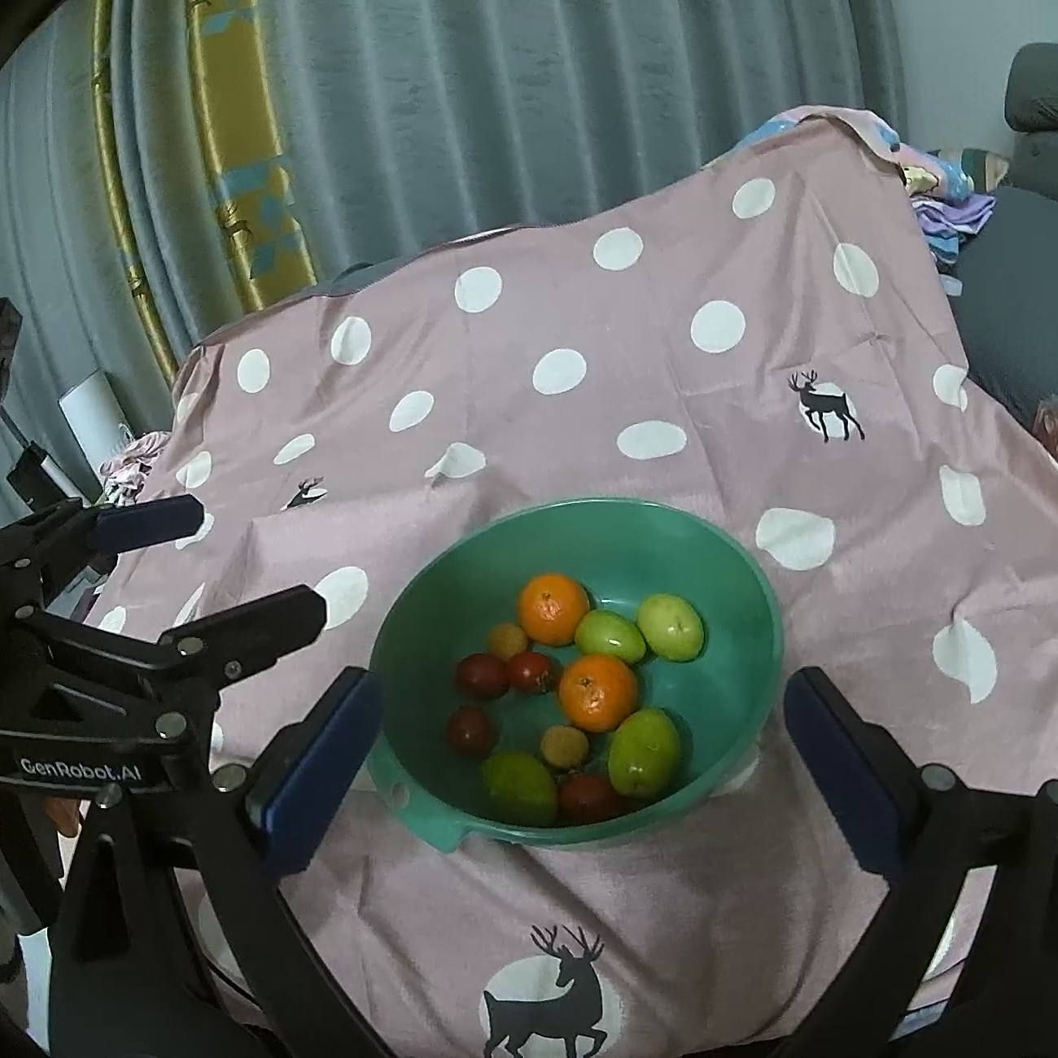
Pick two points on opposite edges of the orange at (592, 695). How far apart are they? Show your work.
True size ≈ 4.2 cm
Edge pixels: (568, 718), (626, 665)
Apparent size = √((626 − 568)² + (718 − 665)²) = 79 px
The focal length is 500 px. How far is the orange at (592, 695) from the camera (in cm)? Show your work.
Depth = focal length × true size ÷ apparent size = 500 × 4.2 ÷ 79 = 26.6 cm
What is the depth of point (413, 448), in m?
0.546
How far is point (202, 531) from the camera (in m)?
0.511
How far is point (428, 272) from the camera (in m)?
0.614
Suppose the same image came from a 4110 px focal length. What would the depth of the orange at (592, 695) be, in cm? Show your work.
Depth = focal length × true size ÷ apparent size = 4110 × 4.2 ÷ 79 = 218.5 cm
